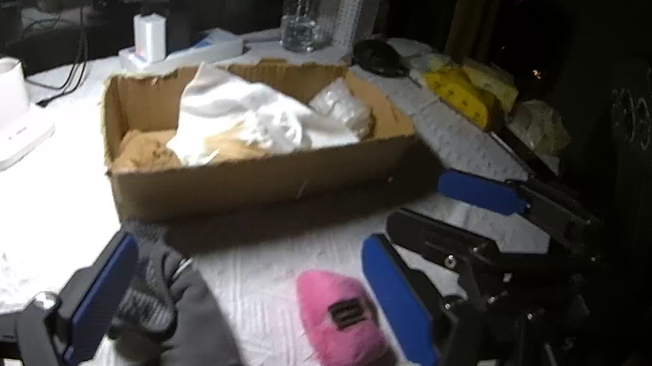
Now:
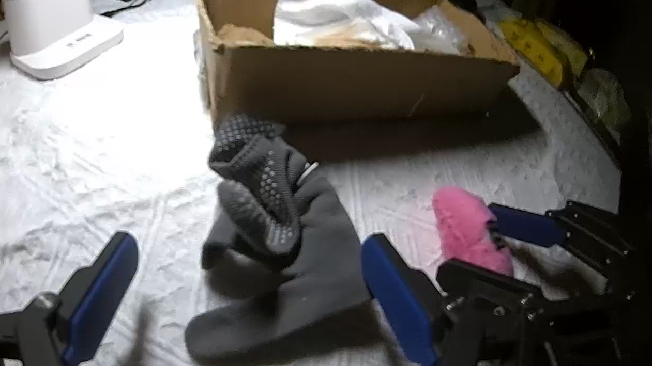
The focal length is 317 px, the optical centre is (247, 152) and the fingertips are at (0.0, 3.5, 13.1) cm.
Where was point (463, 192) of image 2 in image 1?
[325, 274]
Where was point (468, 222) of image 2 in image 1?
[314, 306]
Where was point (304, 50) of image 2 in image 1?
[178, 171]
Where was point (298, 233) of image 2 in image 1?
[174, 315]
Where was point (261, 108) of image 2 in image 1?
[154, 209]
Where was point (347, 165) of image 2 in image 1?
[231, 252]
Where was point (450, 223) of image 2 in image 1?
[301, 306]
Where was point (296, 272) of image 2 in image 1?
[172, 344]
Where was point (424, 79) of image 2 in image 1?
[305, 170]
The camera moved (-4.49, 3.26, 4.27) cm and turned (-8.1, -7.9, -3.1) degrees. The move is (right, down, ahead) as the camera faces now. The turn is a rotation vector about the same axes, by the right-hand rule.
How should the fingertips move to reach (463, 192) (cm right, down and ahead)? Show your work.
Same point in image 1: (325, 274)
Lens distortion: too large to triangulate
Estimated depth ≈ 14.4 cm
Right of the camera ≈ 11.9 cm
Down from the camera ≈ 2.2 cm
Offset = (right, down, depth) - fingertips = (11.9, 2.2, 14.4) - (0.0, 3.5, 13.1) = (11.9, -1.3, 1.3) cm
Would the fingertips close on that exact spot? no
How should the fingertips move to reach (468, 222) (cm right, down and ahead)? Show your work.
Same point in image 1: (314, 306)
Lens distortion: too large to triangulate
Estimated depth ≈ 12.5 cm
Right of the camera ≈ 10.8 cm
Down from the camera ≈ 3.4 cm
Offset = (right, down, depth) - fingertips = (10.8, 3.4, 12.5) - (0.0, 3.5, 13.1) = (10.8, -0.1, -0.6) cm
Would the fingertips close on that exact spot? no
